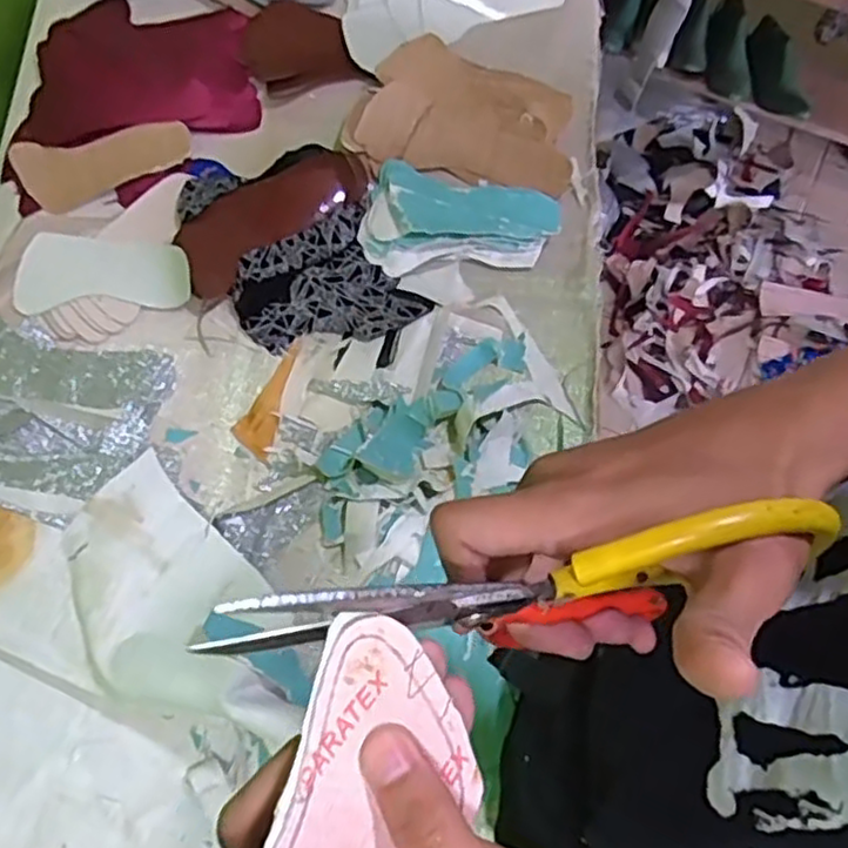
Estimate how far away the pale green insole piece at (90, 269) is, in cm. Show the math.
Endpoints: (15, 275), (189, 267)
Actual size ≈ 16.0 cm
Size in pixels = sqrt((189 - 15)^2 + (275 - 267)^2) = 174 px
Focal length ≈ 780 px
Depth = focal length * actual size / size in pixels = 780 * 16.0 / 174 = 71.7 cm
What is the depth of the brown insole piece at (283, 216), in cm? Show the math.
Endpoints: (191, 287), (361, 163)
Actual size ≈ 20.0 cm
Size in pixels = sqrt((361 - 191)^2 + (287 - 163)^2) = 210 px
Depth = focal length * actual size / size in pixels = 780 * 20.0 / 210 = 74.3 cm
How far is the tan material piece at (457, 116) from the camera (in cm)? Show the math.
Endpoints: (341, 134), (571, 166)
Actual size ≈ 23.7 cm
Size in pixels = sqrt((571 - 341)^2 + (166 - 134)^2) = 232 px
Depth = focal length * actual size / size in pixels = 780 * 23.7 / 232 = 79.7 cm
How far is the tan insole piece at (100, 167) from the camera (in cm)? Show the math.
Endpoints: (13, 171), (191, 145)
Actual size ≈ 17.7 cm
Size in pixels = sqrt((191 - 13)^2 + (171 - 145)^2) = 180 px
Depth = focal length * actual size / size in pixels = 780 * 17.7 / 180 = 76.7 cm
